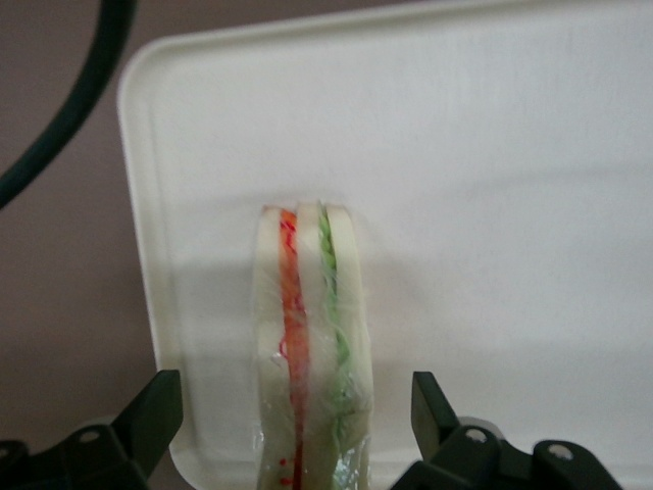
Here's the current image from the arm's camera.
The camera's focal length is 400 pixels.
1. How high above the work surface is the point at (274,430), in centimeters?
Approx. 6.2 centimetres.
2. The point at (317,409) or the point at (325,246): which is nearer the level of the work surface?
The point at (325,246).
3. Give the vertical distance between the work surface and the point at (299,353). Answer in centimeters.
Approx. 5.8 centimetres.
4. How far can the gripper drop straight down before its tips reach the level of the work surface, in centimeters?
Approx. 6.5 centimetres.
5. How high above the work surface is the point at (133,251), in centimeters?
Approx. 0.0 centimetres.
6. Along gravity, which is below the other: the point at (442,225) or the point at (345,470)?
The point at (442,225).
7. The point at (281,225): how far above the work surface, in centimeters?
Approx. 2.7 centimetres.
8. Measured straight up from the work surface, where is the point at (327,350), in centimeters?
Approx. 5.7 centimetres.
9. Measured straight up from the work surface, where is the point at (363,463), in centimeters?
Approx. 5.5 centimetres.
